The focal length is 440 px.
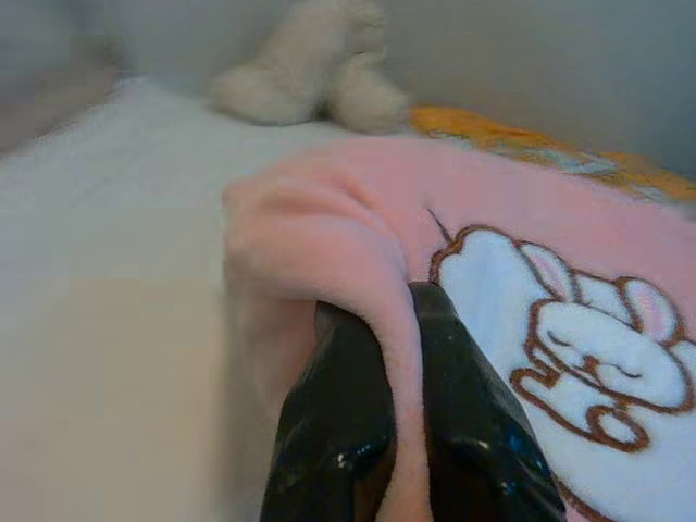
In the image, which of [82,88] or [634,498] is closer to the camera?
[634,498]

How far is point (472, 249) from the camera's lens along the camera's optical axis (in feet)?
0.458

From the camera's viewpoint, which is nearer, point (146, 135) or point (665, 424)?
point (665, 424)

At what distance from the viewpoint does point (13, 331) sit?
389 mm

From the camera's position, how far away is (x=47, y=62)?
0.872m

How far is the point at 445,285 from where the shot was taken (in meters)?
0.124

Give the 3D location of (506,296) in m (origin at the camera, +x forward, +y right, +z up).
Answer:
(0.138, 0.048, -0.010)

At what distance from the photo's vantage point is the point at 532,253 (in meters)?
0.154

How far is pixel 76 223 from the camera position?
0.559 meters

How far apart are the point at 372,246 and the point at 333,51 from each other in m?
0.967

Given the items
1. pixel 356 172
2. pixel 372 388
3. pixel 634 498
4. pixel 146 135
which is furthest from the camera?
pixel 146 135

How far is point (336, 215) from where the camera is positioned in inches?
4.55

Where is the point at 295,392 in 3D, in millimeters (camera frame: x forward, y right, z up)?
(64, -8, -19)

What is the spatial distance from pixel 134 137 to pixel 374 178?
0.863 metres

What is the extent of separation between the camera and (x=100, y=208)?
0.600 metres

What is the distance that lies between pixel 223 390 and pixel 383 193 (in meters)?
0.295

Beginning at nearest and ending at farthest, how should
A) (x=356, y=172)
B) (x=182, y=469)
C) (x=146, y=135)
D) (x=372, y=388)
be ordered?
(x=372, y=388) < (x=356, y=172) < (x=182, y=469) < (x=146, y=135)

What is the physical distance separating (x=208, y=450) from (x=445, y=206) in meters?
0.275

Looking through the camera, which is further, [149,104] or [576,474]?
[149,104]

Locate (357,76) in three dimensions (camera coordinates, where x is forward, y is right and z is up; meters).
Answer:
(0.969, 0.008, 0.409)

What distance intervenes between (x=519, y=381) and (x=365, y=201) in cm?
6.3

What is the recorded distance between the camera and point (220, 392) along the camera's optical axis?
0.370 meters

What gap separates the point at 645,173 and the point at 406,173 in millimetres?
1231
